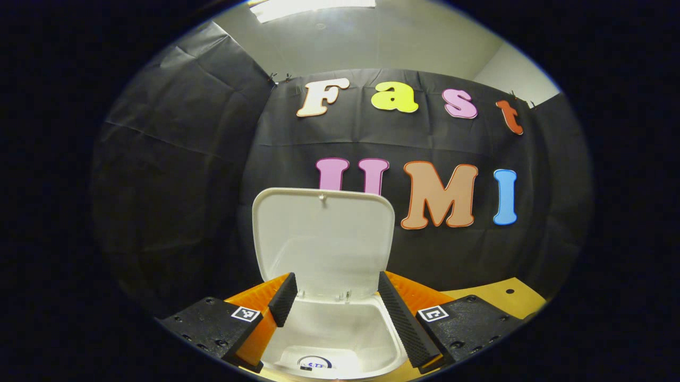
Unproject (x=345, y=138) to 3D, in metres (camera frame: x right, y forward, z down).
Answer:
(0.026, 0.714, -0.272)

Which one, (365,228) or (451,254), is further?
(451,254)

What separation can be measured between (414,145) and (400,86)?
393 mm

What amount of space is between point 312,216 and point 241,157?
719 mm

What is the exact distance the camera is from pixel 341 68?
0.783 metres

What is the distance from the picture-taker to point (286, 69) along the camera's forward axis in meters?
0.876

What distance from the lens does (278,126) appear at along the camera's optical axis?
0.804 meters

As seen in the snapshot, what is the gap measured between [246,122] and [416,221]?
3.129 ft

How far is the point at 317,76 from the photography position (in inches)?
31.35

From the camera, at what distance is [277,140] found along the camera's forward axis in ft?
2.614

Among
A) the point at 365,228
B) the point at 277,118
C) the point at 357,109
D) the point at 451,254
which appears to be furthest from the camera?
the point at 277,118

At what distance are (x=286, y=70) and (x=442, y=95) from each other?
1065mm

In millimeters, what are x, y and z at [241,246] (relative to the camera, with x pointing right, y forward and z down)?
(-513, 730, 320)

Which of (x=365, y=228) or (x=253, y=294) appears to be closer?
(x=253, y=294)

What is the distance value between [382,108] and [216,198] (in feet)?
2.849

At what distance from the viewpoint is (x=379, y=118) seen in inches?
26.86

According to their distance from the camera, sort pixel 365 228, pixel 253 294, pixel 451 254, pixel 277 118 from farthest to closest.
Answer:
pixel 277 118 → pixel 451 254 → pixel 365 228 → pixel 253 294

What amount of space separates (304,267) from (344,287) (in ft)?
0.237

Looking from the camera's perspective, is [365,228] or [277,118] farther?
[277,118]

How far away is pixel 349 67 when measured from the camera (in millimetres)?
767

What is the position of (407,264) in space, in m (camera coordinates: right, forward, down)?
(0.288, 0.618, 0.349)

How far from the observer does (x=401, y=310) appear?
0.073 meters

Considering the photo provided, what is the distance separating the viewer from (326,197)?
0.682 ft
